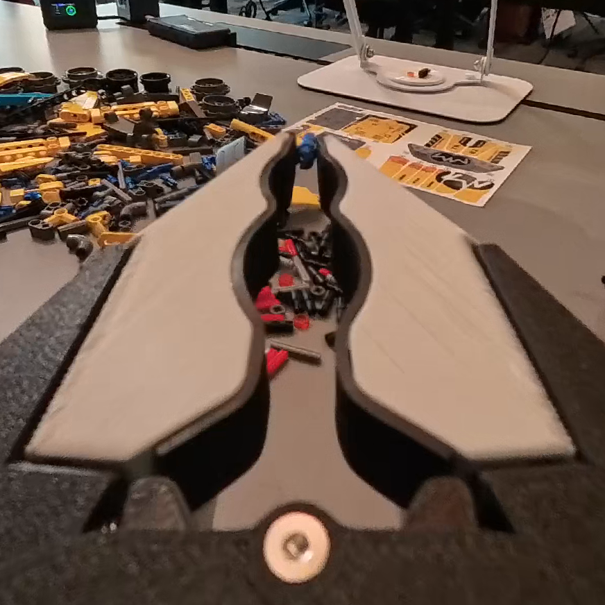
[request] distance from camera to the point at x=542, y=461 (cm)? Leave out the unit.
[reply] 6.8
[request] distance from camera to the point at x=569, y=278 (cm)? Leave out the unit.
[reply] 30.7
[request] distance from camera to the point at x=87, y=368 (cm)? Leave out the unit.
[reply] 7.8
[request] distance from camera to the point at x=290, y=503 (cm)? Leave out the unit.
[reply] 20.6
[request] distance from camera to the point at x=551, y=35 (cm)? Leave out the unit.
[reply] 363.4
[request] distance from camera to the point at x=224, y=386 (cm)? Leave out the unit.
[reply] 7.5
